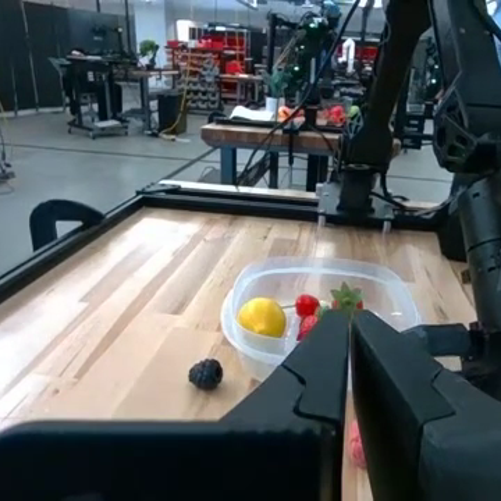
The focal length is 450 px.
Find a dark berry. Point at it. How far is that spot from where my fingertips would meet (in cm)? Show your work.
Where the fingertips would meet: at (356, 332), depth ≈ 11.0 cm
Dark berry: at (205, 372), depth ≈ 35.6 cm
Ahead = object depth - fingertip depth = 35.6 - 11.0 = 24.6 cm
Right of the fingertips ≈ -9.7 cm
Down from the fingertips ≈ 7.5 cm
Distance = √(ahead² + right² + down²) = √(24.6² + (-9.7)² + 7.5²) = 27.5 cm
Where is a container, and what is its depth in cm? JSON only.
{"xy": [249, 284], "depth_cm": 49.0}
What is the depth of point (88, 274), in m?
0.511
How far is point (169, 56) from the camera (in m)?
4.493
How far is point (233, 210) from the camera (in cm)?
76.6
